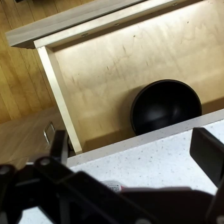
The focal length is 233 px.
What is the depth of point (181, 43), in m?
0.42
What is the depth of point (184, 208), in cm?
8.8
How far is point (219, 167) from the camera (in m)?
0.13
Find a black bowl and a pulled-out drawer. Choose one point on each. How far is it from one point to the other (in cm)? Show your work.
Black bowl: at (166, 106), depth ≈ 41.8 cm
Pulled-out drawer: at (99, 76), depth ≈ 44.1 cm
Difference in the image plane ≈ 13.2 cm
Depth difference = 44.1 - 41.8 = 2.3 cm
Distance = √(difference in the image plane² + depth difference²) = √(13.2² + 2.3²) = 13.4 cm
